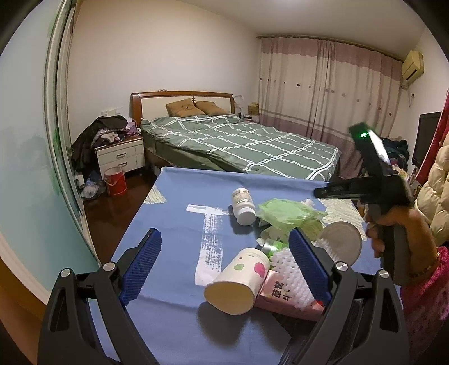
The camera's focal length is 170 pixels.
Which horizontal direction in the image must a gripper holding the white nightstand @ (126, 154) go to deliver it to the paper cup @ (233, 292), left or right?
right
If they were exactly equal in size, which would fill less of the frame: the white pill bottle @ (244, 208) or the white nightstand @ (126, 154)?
the white nightstand
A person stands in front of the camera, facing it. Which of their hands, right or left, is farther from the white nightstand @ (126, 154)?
left
